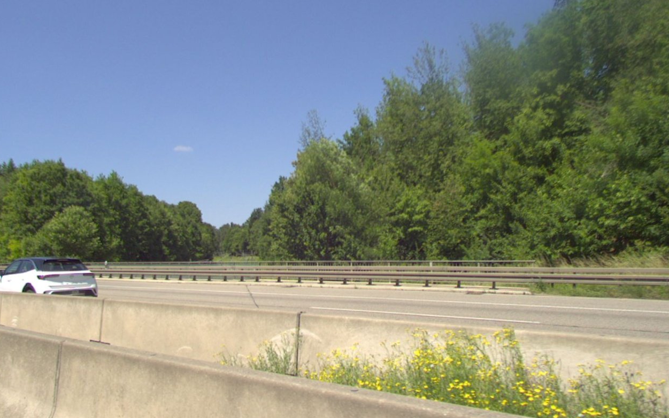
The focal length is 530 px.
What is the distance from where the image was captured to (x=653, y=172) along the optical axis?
25718 mm

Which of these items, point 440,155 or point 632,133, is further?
point 440,155

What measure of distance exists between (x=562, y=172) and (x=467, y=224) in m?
11.0

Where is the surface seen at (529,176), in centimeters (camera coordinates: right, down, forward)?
(1106, -172, 3257)

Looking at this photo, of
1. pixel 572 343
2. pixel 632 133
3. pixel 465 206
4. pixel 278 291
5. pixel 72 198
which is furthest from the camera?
pixel 72 198

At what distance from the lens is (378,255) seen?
32.8 m

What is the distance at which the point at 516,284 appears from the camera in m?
21.5

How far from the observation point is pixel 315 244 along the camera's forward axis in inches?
1262

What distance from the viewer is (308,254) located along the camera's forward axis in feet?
113

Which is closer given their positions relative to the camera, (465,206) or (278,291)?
(278,291)

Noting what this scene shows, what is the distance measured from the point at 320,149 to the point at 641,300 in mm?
22971

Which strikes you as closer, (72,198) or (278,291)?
(278,291)

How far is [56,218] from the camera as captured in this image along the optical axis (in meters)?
48.5

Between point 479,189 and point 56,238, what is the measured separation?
36.3 m

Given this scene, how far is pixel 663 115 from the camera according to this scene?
1034 inches

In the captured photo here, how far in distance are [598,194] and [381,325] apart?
20994 mm

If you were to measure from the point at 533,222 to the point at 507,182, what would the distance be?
17.1 feet

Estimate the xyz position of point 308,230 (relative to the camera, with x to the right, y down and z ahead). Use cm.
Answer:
(-160, 130, 3230)

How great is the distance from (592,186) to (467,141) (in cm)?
1798

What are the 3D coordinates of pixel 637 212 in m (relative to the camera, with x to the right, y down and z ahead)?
(13.28, 0.23, 25.55)

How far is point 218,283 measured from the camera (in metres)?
29.7

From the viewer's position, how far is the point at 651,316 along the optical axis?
477 inches

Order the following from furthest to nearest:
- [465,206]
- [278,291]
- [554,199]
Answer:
[465,206]
[554,199]
[278,291]
